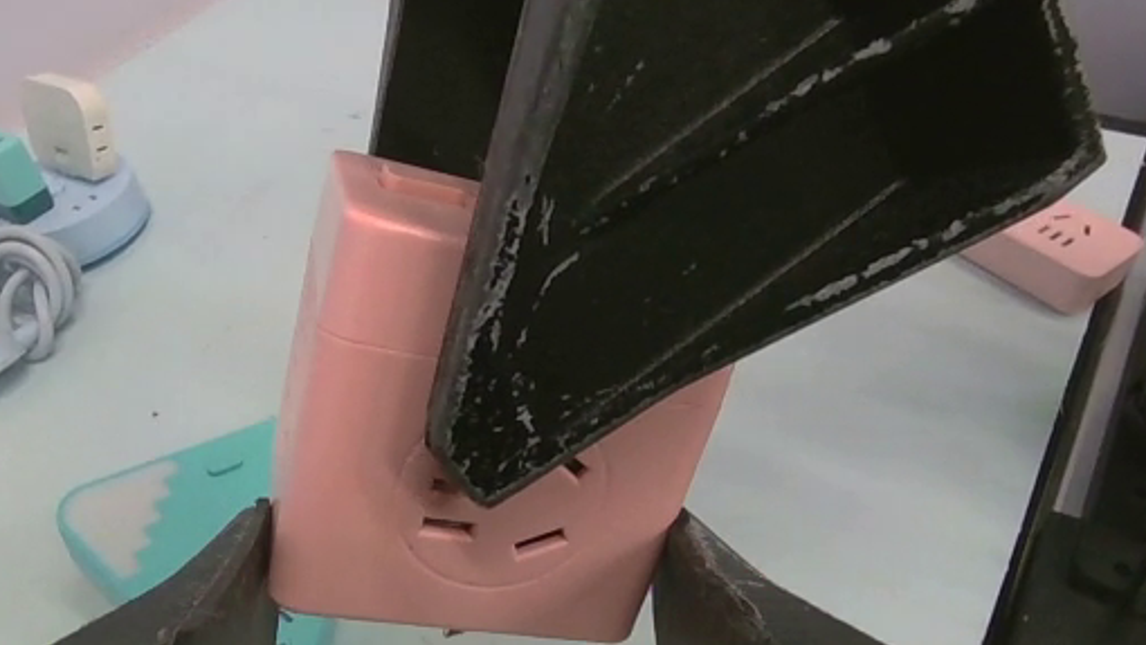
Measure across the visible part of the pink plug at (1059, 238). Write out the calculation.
Actual size: about 5.1 cm
Opposite edges: (1029, 292), (1078, 206)
Size in the image = sqrt((1078 - 1029)^2 + (292 - 206)^2) = 99 px
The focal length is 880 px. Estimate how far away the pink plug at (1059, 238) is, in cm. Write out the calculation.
Distance = focal length * actual size / size in the image = 880 * 5.1 / 99 = 45.3 cm
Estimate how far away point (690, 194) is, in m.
0.098
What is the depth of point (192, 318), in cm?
49.8
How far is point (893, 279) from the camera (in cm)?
10.0
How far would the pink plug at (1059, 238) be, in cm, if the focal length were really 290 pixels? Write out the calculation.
Distance = focal length * actual size / size in the image = 290 * 5.1 / 99 = 14.9 cm
